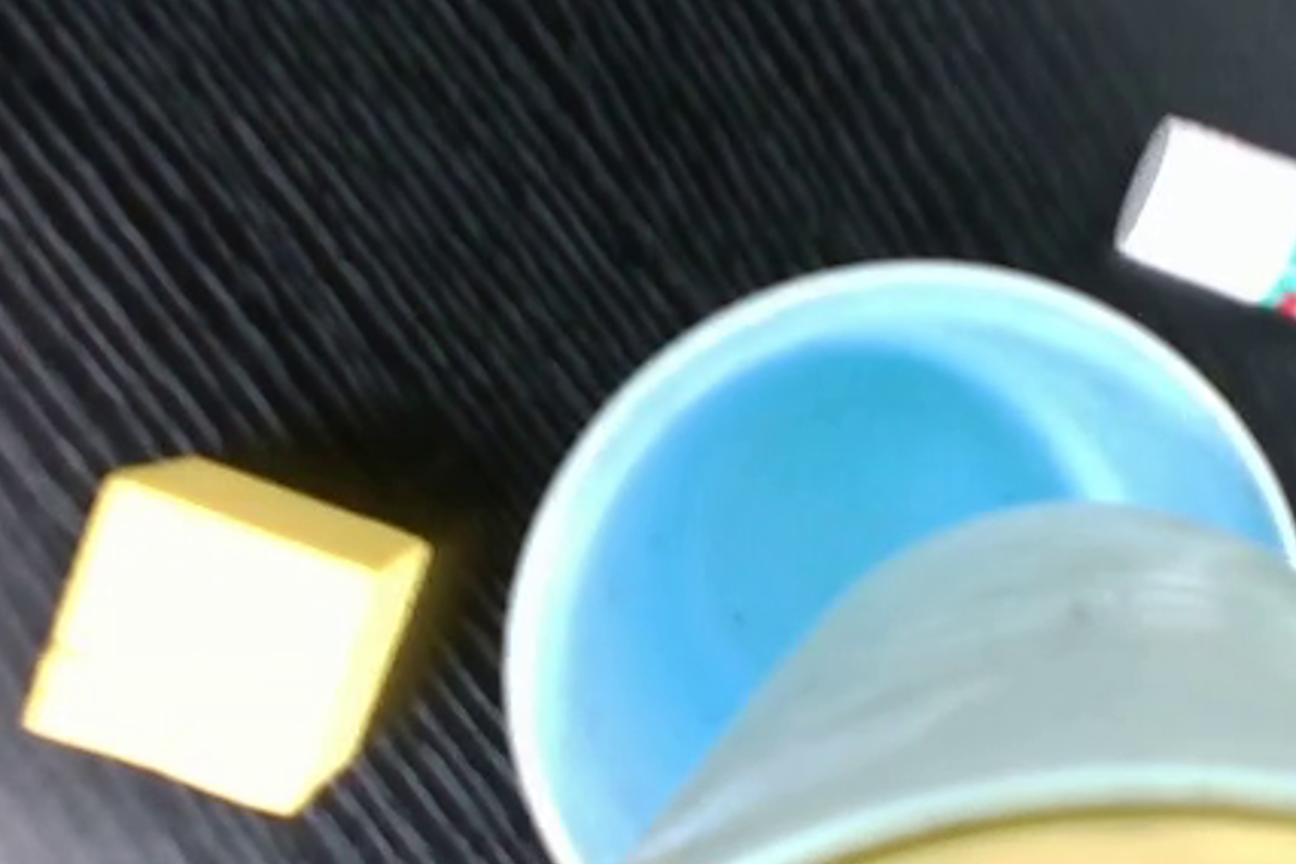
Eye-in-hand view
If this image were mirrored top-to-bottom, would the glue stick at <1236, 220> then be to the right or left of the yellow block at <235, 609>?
Right.
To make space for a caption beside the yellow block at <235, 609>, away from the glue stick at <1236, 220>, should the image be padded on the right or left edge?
Left.
